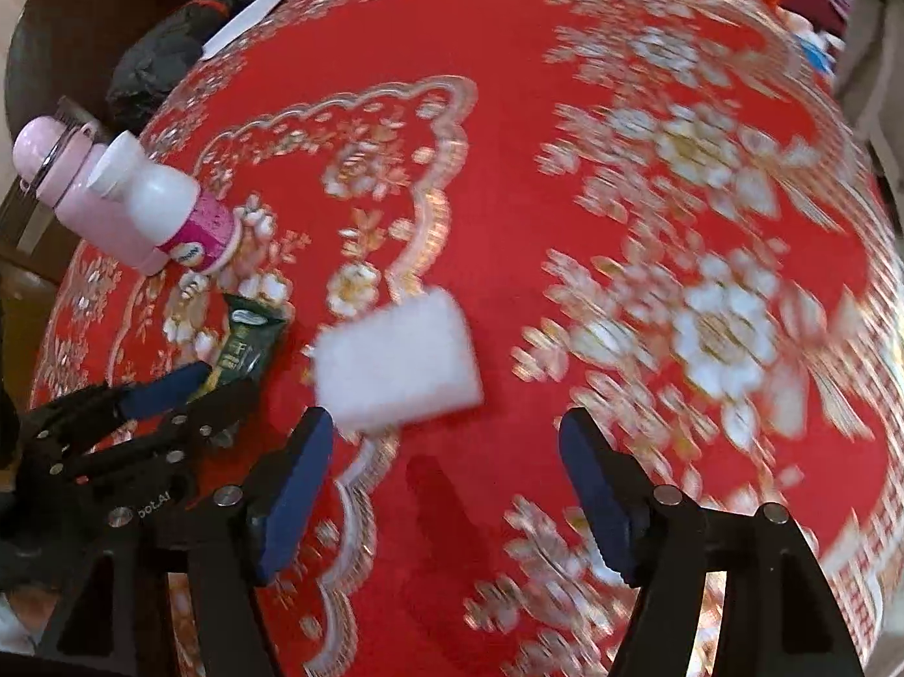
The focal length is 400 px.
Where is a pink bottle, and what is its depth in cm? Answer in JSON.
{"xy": [109, 218], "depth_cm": 20.8}
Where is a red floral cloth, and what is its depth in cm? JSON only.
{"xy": [539, 110], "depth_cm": 20.7}
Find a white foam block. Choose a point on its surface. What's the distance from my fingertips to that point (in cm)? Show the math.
Where the fingertips would meet: at (443, 423), depth: about 12.9 cm
White foam block: at (395, 365), depth: about 13.9 cm
Ahead = object depth - fingertip depth = 13.9 - 12.9 = 1.0 cm
Right of the fingertips: about -1.7 cm
Down from the fingertips: about -1.8 cm
Total distance = sqrt(ahead^2 + right^2 + down^2) = sqrt(1.0^2 + (-1.7)^2 + (-1.8)^2) = 2.7 cm
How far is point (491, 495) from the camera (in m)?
0.14
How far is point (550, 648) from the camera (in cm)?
10.7
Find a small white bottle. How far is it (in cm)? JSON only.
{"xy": [170, 209], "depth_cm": 18.8}
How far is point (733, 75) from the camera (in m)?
0.18
